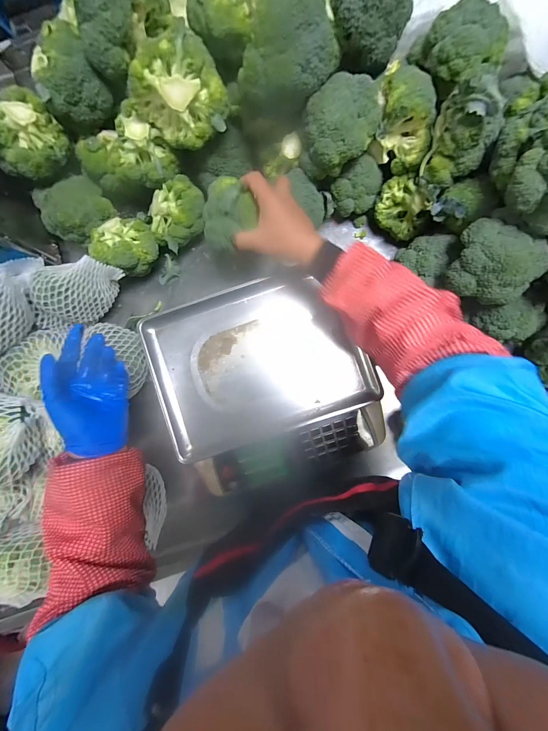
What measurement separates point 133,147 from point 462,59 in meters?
0.495

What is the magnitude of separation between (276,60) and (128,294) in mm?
444

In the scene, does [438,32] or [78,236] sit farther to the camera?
[78,236]

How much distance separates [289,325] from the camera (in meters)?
0.458

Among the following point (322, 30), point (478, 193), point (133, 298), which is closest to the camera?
point (322, 30)

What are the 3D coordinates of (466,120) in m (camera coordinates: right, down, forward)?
(0.257, -0.327, 0.385)

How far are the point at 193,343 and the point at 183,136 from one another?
0.320 meters

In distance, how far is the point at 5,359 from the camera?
46.1 centimetres

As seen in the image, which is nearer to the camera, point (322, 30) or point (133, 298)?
point (322, 30)

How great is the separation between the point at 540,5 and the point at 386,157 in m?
0.305

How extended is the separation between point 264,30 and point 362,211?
0.287 metres

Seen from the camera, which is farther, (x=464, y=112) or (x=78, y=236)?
(x=78, y=236)

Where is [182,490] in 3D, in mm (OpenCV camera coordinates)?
(-195, 267, 615)

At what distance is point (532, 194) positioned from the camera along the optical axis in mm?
348

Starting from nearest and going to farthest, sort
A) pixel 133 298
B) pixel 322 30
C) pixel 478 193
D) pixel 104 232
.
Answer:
pixel 322 30 < pixel 478 193 < pixel 104 232 < pixel 133 298

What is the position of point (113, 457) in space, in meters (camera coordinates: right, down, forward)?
(-0.186, 0.107, 0.336)

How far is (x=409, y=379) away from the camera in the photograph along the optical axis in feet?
1.070

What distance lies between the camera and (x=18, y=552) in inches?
18.31

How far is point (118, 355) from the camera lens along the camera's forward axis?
49.0 centimetres

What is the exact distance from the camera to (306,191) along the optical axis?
53.2 cm

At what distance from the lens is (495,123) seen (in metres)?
0.395

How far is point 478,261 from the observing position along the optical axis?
0.406 meters

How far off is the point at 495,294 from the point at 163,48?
56.3cm
